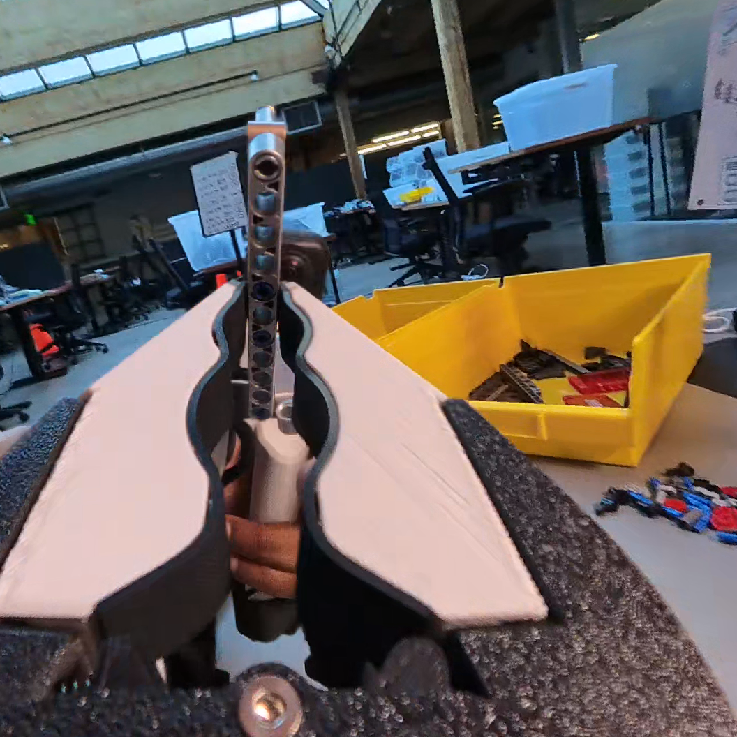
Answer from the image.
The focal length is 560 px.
- distance from camera to the surface at (x=322, y=601): 0.07 m
- d(the surface at (x=280, y=301), the surface at (x=683, y=547)): 0.34 m
- more remote of the surface at (x=333, y=710) and the surface at (x=683, y=547): The surface at (x=683, y=547)
- the surface at (x=280, y=301) depth value: 0.13 m
- estimated 3D distance, the surface at (x=322, y=601) to the surface at (x=333, y=710): 0.02 m
- the surface at (x=411, y=243)/the surface at (x=627, y=458) farther from lens: The surface at (x=411, y=243)
- depth reading for the surface at (x=726, y=497): 0.41 m
